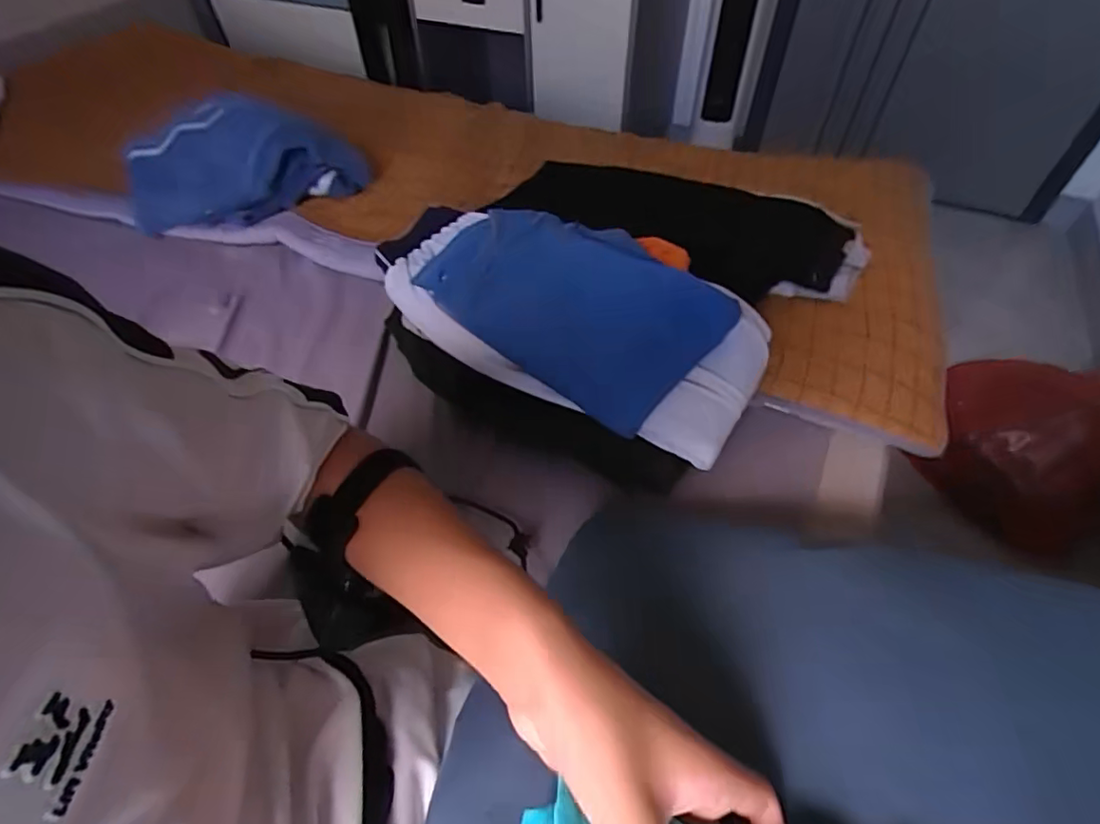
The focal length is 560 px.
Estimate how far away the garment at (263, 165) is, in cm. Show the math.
Endpoints: (134, 222), (362, 154)
Physical size ≈ 39.3 cm
Apparent size = sqrt((362 - 134)^2 + (222 - 154)^2) = 238 px
Depth = focal length * physical size / apparent size = 560 * 39.3 / 238 = 92.5 cm
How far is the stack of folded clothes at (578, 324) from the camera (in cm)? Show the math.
Endpoints: (394, 261), (742, 413)
Physical size ≈ 41.5 cm
Apparent size = sqrt((742 - 394)^2 + (413 - 261)^2) = 380 px
Depth = focal length * physical size / apparent size = 560 * 41.5 / 380 = 61.2 cm
